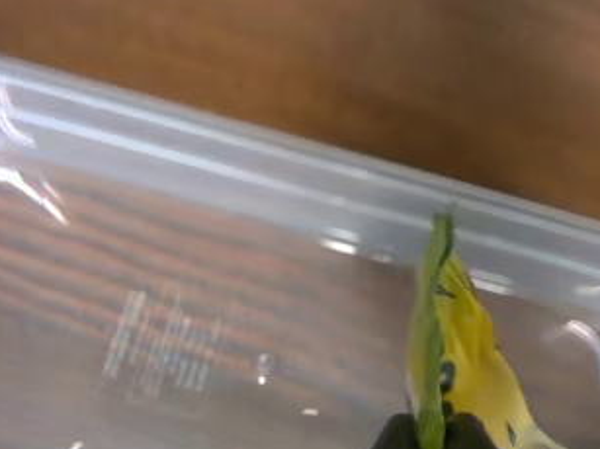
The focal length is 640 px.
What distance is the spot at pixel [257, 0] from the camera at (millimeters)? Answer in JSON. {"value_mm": 303}
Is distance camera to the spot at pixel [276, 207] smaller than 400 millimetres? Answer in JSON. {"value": true}
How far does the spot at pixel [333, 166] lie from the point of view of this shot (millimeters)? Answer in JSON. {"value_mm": 180}
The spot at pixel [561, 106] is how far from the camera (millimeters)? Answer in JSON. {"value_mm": 278}
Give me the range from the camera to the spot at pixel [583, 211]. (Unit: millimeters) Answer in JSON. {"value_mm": 267}
